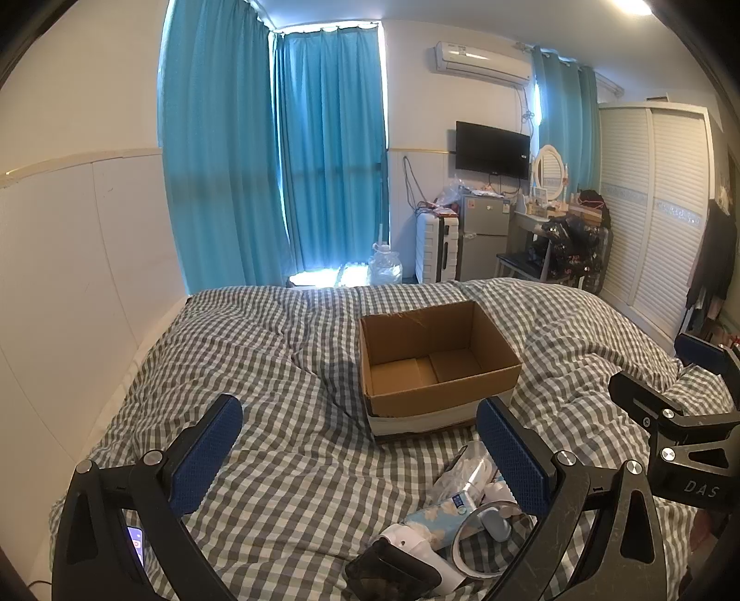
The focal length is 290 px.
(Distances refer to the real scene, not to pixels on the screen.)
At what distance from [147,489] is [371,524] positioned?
0.27 m

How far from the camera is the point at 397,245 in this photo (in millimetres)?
2502

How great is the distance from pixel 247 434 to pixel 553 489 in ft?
1.15

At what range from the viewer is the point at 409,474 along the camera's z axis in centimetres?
33.3

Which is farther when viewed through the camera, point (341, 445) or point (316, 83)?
point (316, 83)

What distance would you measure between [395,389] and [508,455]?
1.352 ft

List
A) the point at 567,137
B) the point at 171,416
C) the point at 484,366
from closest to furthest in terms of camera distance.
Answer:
the point at 171,416
the point at 484,366
the point at 567,137

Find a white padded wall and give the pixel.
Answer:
(69, 277)

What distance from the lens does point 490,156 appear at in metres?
2.00

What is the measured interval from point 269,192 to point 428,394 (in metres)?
2.09

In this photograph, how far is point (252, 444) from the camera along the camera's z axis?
30.9cm

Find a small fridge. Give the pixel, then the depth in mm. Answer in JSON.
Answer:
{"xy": [486, 230], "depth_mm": 2013}

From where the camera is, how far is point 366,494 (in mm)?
281

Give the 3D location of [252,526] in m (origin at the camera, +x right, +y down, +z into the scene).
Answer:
(-0.101, 0.199, 0.202)

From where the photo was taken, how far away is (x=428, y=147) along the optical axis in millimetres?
2075

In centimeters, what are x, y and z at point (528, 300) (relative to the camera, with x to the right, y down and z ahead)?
(39.1, -3.8, 57.3)

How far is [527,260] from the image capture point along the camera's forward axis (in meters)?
1.72

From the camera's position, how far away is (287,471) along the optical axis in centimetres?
28.4

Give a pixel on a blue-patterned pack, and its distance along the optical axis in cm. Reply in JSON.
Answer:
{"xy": [429, 522], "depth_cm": 23.7}

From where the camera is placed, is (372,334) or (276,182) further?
(276,182)
